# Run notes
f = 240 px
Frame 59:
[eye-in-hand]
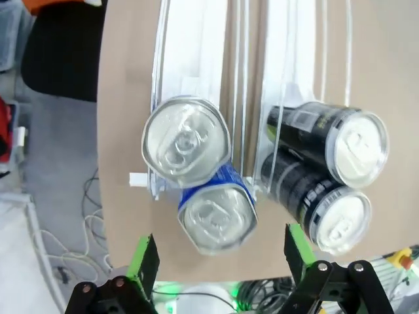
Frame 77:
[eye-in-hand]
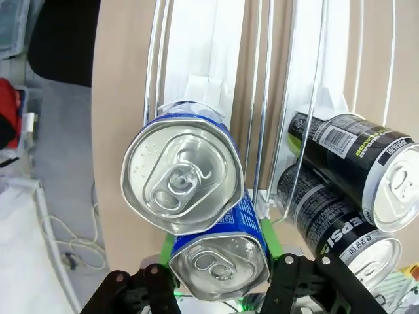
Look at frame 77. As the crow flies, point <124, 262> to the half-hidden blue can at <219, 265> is 8.8 inches.
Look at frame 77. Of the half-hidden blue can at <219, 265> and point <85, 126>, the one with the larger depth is point <85, 126>.
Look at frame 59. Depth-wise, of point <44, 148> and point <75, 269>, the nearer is point <44, 148>.
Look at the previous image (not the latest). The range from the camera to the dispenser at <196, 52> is 9.5 inches.
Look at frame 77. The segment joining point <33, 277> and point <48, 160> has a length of 31.0 inches.
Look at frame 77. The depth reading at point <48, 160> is 44.8 inches.
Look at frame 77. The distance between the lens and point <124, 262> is 11.3 inches.
